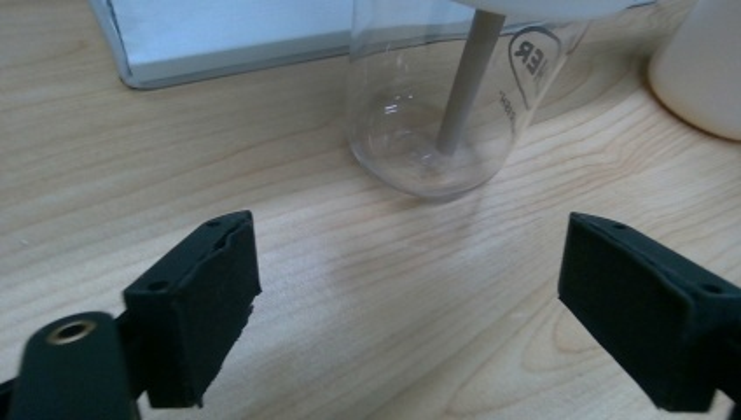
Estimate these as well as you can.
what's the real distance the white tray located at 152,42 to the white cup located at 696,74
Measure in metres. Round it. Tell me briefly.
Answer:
Straight line: 0.29 m.
